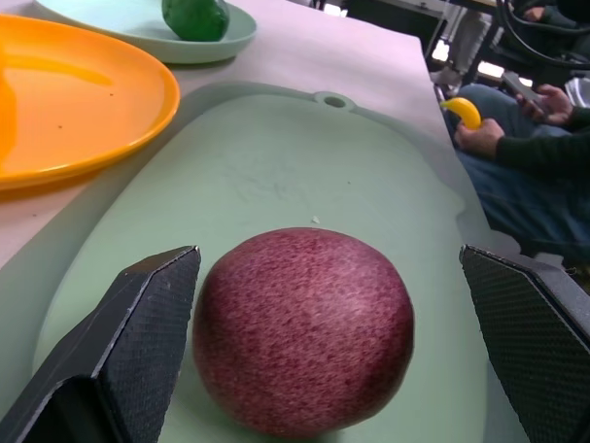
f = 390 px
What's the distance to the surface at (437,158) from the camera position?
Options: 29.0 cm | 14.2 cm
29.0 cm
From the camera's point of view, is the surface at (259,354) or the surface at (103,40) farther away?
Options: the surface at (103,40) | the surface at (259,354)
the surface at (103,40)
Depth-wise, which is further back, the surface at (121,29) or the surface at (412,87)?
Options: the surface at (121,29) | the surface at (412,87)
the surface at (412,87)
please estimate depth for the surface at (518,408)
Options: 4.7 cm | 7.4 cm
7.4 cm
What distance separates the surface at (310,306) from the camera?
Options: 8.7 cm | 12.7 cm
8.7 cm
distance the surface at (103,40) and the surface at (412,87)
Options: 31.1 cm | 53.2 cm | 18.2 cm
31.1 cm
What distance is there between the surface at (437,158) and the surface at (310,306)?
Options: 66.3 cm | 39.7 cm | 14.3 cm | 23.8 cm
23.8 cm
